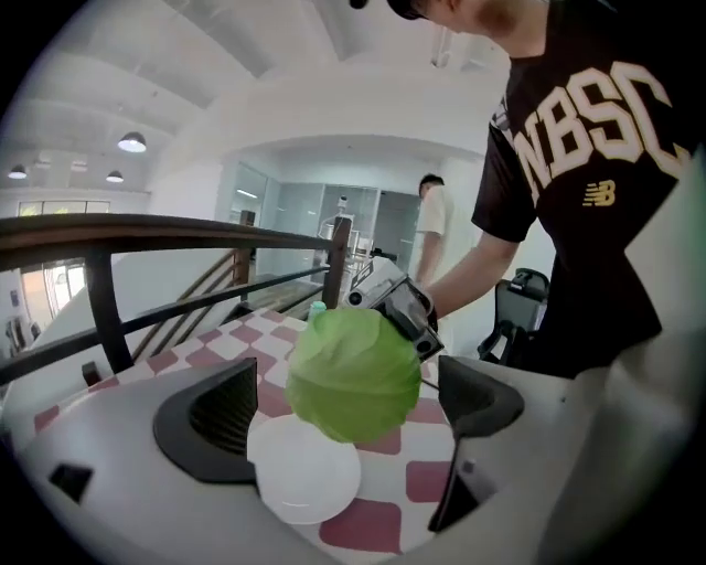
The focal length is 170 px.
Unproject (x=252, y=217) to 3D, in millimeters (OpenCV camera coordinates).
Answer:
(-1455, -906, 2118)

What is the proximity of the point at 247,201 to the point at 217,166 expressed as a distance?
116.8cm

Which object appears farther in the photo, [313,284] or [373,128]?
[313,284]

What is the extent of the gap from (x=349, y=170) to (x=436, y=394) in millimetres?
4321

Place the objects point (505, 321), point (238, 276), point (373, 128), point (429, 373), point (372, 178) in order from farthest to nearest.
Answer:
point (372, 178)
point (238, 276)
point (373, 128)
point (505, 321)
point (429, 373)

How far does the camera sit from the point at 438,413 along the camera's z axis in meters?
0.287

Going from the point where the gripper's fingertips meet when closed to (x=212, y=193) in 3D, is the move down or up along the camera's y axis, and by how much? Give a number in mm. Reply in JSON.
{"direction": "up", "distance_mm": 1719}

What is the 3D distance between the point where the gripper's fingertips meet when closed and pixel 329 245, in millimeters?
1402

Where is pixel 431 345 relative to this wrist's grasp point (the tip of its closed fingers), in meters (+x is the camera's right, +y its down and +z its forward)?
(0.085, 0.024, 0.067)

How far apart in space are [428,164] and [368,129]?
245.6 centimetres

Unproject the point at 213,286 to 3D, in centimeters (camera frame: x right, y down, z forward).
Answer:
(-189.8, 8.2, 188.6)

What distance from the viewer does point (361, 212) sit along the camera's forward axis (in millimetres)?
3848

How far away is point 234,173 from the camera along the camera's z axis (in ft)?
8.513

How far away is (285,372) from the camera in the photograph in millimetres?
346

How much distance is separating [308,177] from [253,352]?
4570 mm

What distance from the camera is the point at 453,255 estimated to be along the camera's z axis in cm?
195.8

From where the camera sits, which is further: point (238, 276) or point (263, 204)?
point (263, 204)

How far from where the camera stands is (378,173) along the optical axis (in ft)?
11.242

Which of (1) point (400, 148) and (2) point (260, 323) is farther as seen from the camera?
(1) point (400, 148)

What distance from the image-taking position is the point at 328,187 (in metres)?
3.882

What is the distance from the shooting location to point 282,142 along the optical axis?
181.6 centimetres

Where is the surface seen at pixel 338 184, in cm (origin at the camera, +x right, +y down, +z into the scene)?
(-35.2, -233.7, 373.0)

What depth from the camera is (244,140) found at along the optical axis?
1877 mm

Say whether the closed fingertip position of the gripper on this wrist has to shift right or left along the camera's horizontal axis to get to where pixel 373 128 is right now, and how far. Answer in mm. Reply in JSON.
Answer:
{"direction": "right", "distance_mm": 219}

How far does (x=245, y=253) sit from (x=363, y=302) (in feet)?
8.817

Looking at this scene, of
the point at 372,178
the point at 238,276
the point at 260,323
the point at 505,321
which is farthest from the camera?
the point at 372,178

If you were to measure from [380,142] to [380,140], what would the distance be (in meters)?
0.051
